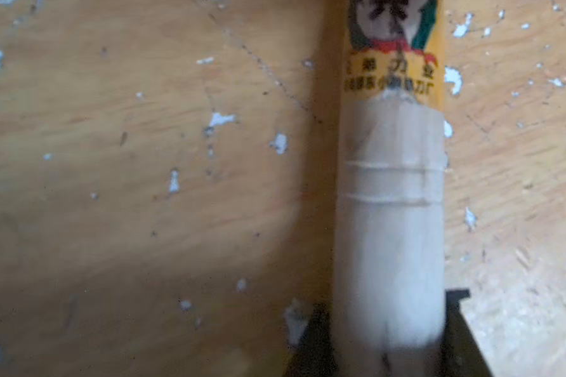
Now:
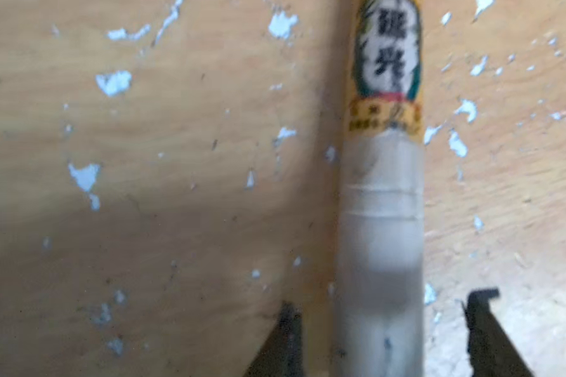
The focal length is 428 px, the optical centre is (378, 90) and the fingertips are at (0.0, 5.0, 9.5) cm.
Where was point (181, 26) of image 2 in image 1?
out of view
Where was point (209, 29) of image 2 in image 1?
out of view
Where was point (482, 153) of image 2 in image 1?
[472, 132]
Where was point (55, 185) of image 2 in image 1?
out of view
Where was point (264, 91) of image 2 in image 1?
[189, 66]
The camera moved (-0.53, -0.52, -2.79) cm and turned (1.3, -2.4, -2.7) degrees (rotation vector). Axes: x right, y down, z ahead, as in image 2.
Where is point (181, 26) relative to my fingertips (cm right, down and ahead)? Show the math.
Same point in image 1: out of view, so can't triangulate
Depth ≈ 12.8 cm
Right of the camera = (x - centre x) · depth / focal length = (181 - 378) · 12.8 / 428 = -5.9 cm
Down from the camera = (y - centre y) · depth / focal length = (26 - 90) · 12.8 / 428 = -1.9 cm
From the fingertips = (right, down, depth) - fingertips = (-5.9, -1.9, 12.8) - (0.0, 5.0, 9.5) = (-5.9, -6.9, 3.3) cm
Between the fingers? no
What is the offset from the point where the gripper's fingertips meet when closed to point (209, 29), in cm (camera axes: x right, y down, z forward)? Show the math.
Same point in image 1: out of view, so can't triangulate
Depth ≈ 13.0 cm
Right of the camera ≈ -5.1 cm
Down from the camera ≈ -1.7 cm
From the fingertips = (right, down, depth) - fingertips = (-5.1, -1.7, 13.0) - (0.0, 5.0, 9.5) = (-5.1, -6.7, 3.5) cm
Between the fingers? no
